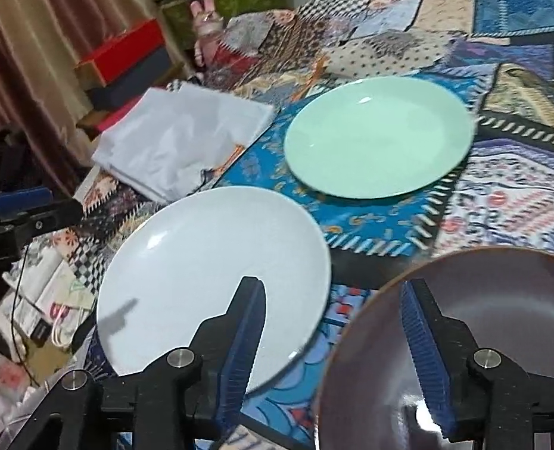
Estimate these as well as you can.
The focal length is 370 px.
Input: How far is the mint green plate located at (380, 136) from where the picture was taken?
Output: Roughly 13.5 inches.
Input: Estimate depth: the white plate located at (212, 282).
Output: Roughly 11.5 inches.
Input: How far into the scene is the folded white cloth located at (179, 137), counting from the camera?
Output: Roughly 29.8 inches.
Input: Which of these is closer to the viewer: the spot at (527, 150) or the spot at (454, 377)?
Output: The spot at (454, 377).
